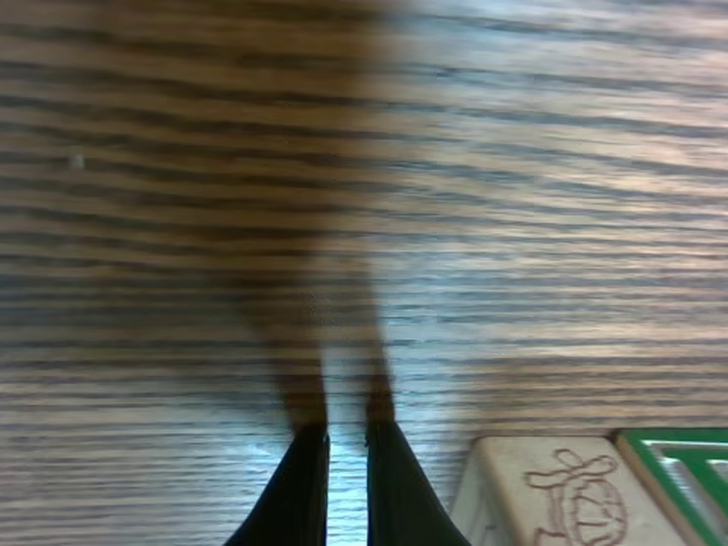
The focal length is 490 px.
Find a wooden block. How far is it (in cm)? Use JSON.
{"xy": [554, 486], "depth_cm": 8.9}
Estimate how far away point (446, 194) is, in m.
0.074
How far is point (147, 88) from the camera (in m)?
0.064
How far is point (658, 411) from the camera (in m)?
0.100
